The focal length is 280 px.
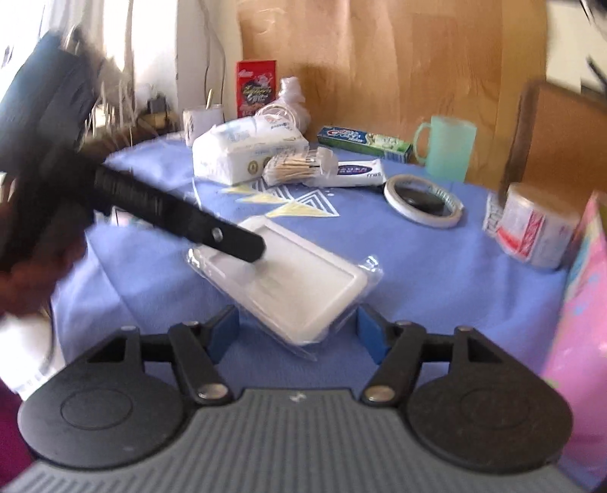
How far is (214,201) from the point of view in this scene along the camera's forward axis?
0.983 feet

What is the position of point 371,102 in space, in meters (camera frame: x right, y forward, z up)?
(0.163, 0.536, 0.300)

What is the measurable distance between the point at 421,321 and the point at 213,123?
0.54 metres

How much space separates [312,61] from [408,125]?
0.919 ft

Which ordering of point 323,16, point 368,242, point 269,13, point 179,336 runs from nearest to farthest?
1. point 179,336
2. point 368,242
3. point 323,16
4. point 269,13

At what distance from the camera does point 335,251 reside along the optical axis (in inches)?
8.64

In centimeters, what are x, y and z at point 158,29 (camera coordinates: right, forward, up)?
(-46.3, 66.0, 71.7)

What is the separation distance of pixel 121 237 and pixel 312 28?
0.61 m

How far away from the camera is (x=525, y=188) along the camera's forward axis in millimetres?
221

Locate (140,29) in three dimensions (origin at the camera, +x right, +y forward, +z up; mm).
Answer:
(-588, 718, 810)

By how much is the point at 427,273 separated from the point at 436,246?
4.4 centimetres

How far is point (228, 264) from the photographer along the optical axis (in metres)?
0.16

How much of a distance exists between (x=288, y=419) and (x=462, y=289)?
17.4cm

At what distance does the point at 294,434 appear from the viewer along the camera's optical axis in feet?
0.15

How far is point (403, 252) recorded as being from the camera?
0.713ft

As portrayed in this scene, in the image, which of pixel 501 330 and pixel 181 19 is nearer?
pixel 501 330

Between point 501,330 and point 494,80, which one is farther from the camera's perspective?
point 494,80

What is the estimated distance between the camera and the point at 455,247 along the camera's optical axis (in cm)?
22.0

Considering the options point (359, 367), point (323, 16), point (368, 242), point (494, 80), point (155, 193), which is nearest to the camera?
point (155, 193)

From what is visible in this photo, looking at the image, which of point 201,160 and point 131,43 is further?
point 131,43

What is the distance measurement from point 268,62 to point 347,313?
0.57 m

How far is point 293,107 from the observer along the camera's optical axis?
20.44 inches

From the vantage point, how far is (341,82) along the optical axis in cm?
55.9
